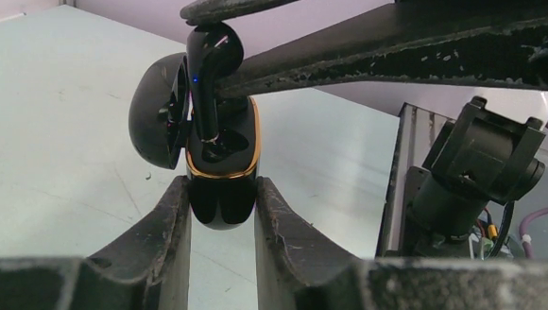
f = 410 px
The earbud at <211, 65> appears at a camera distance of 10.3 cm.
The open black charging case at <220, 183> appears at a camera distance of 11.7 cm.
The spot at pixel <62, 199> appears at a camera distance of 38.4 cm.
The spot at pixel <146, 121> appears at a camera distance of 10.8 cm.
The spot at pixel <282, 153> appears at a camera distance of 53.6 cm.
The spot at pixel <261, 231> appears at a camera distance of 11.0 cm.
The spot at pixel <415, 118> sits 70.4 cm from the camera.
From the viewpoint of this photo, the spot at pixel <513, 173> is 37.1 cm away.
